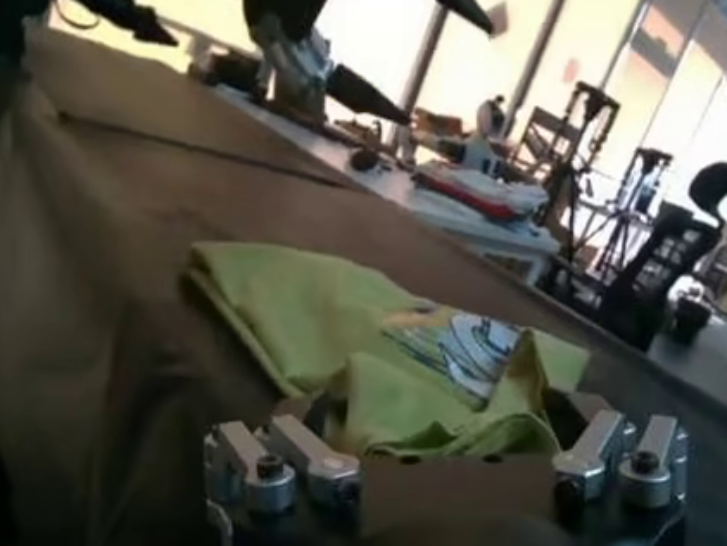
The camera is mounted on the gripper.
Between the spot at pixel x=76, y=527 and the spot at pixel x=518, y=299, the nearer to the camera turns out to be the spot at pixel x=76, y=527.
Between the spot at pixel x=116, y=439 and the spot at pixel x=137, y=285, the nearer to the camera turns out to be the spot at pixel x=116, y=439.
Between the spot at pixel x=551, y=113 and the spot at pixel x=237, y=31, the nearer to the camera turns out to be the spot at pixel x=237, y=31.
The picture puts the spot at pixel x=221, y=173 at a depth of 74.4 centimeters.
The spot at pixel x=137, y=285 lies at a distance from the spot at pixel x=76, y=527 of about 16.8 centimeters.
